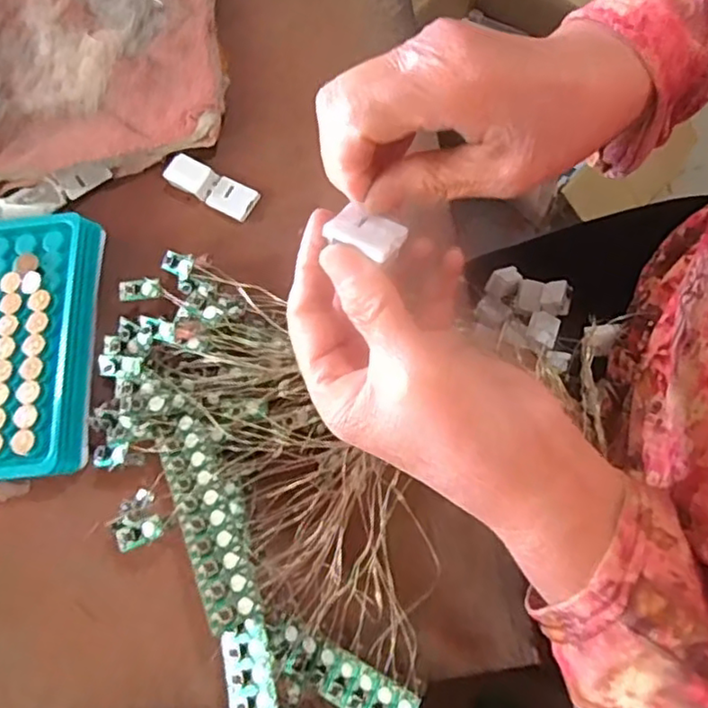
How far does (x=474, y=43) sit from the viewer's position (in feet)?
0.675

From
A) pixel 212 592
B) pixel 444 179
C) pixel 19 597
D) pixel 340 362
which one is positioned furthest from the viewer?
pixel 19 597

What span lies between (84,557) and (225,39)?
303 millimetres

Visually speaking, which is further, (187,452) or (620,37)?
(187,452)

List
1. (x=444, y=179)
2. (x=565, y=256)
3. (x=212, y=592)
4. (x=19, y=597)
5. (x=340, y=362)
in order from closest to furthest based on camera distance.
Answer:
1. (x=444, y=179)
2. (x=340, y=362)
3. (x=212, y=592)
4. (x=19, y=597)
5. (x=565, y=256)

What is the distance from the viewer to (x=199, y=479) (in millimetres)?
317

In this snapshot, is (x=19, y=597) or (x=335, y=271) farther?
(x=19, y=597)

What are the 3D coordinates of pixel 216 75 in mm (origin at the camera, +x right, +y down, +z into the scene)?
(-84, -170, 374)

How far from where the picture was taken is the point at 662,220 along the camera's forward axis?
51.6 centimetres

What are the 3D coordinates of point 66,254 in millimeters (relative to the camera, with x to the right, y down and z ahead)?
(-154, -57, 358)

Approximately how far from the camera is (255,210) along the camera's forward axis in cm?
36.7

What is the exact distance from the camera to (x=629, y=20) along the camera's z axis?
9.06 inches

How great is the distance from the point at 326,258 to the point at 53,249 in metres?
0.198

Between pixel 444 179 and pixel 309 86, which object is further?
pixel 309 86

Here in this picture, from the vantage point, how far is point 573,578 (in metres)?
0.231

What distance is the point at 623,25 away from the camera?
23.0 centimetres

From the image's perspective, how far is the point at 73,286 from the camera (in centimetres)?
35.7

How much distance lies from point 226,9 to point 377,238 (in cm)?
26.1

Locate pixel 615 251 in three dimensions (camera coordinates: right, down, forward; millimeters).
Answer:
(223, -89, 527)

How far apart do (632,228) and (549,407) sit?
0.347m

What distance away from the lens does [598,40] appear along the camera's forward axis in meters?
0.232

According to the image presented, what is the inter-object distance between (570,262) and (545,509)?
36.0 centimetres

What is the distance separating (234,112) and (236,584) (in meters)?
0.255
